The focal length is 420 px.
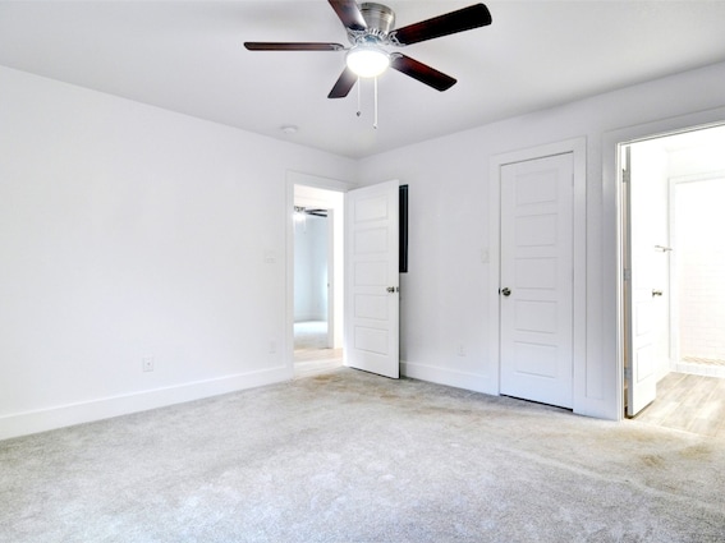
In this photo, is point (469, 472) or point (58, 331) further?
point (58, 331)

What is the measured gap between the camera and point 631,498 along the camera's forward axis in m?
2.05

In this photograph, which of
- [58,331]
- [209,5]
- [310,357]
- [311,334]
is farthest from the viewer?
[311,334]

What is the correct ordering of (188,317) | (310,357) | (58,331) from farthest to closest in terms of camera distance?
(310,357) → (188,317) → (58,331)

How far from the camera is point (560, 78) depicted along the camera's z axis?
2.97 meters

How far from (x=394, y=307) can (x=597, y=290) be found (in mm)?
1912

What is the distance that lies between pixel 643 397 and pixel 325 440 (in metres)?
2.66

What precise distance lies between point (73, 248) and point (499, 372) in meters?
3.63

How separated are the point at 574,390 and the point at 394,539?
2.28m

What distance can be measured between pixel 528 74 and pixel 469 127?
43.7 inches

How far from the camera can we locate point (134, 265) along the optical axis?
3.36m

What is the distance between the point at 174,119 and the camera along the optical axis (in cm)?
360

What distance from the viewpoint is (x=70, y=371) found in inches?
120

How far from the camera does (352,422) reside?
3093 mm

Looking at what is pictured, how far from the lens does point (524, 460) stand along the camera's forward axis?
2.46m

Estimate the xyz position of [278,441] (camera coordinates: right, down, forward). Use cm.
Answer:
(-55, 111, 273)

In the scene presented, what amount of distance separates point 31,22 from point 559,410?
4.38m

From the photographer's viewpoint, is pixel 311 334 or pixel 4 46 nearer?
pixel 4 46

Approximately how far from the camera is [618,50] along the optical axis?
8.47ft

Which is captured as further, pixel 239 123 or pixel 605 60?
pixel 239 123

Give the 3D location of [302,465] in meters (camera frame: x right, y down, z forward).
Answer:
(-0.34, 1.11, 2.38)

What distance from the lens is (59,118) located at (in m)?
3.01

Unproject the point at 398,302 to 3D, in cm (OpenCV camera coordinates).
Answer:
(38, 33, 446)
